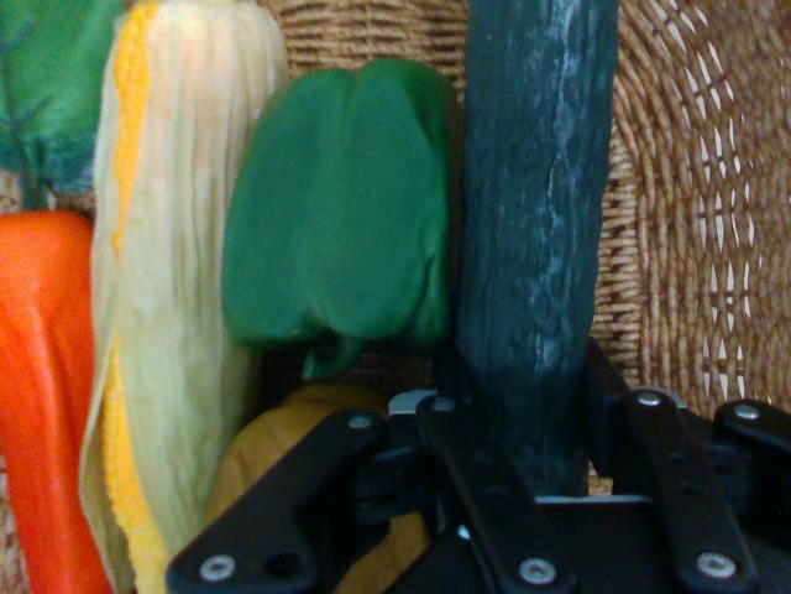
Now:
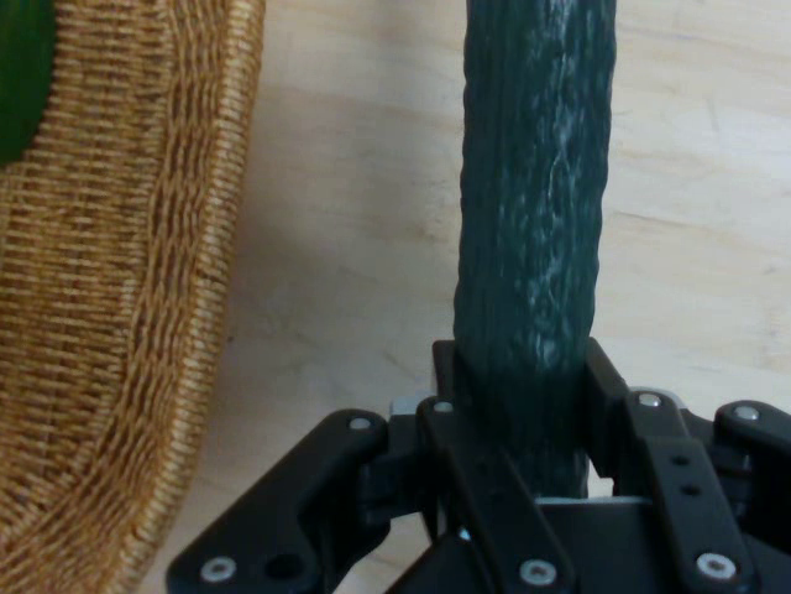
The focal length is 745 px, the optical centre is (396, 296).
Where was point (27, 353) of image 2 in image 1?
hidden
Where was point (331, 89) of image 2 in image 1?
out of view
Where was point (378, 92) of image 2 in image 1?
out of view
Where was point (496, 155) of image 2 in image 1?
moved
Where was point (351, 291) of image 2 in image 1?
out of view
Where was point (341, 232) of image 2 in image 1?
out of view
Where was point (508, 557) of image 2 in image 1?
on the gripper
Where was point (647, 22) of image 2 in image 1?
out of view
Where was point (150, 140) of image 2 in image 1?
[622, 280]
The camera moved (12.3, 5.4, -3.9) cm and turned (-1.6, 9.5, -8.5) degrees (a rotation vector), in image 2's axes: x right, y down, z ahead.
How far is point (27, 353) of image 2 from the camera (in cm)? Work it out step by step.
In image 1: hidden, so can't triangulate
Depth ≈ 27.7 cm
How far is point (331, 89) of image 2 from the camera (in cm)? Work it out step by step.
In image 1: out of view, so can't triangulate
Depth ≈ 28.9 cm
